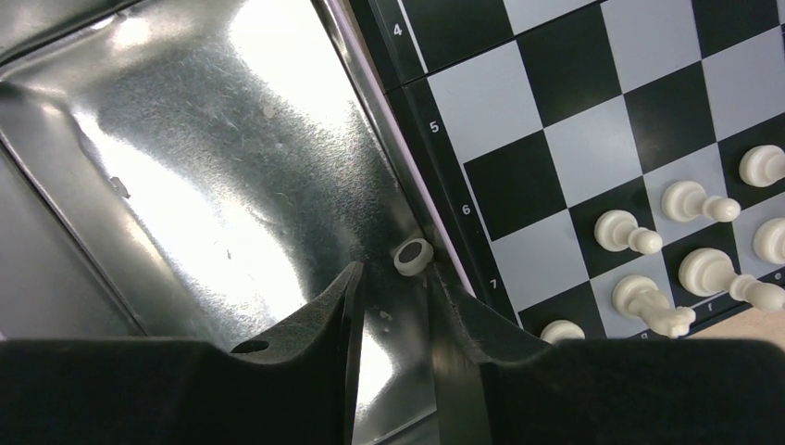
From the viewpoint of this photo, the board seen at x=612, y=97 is 143 mm away.
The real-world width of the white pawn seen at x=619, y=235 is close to 12 mm.
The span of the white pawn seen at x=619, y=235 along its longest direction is 22 mm.
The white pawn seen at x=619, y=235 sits 147 mm from the camera.
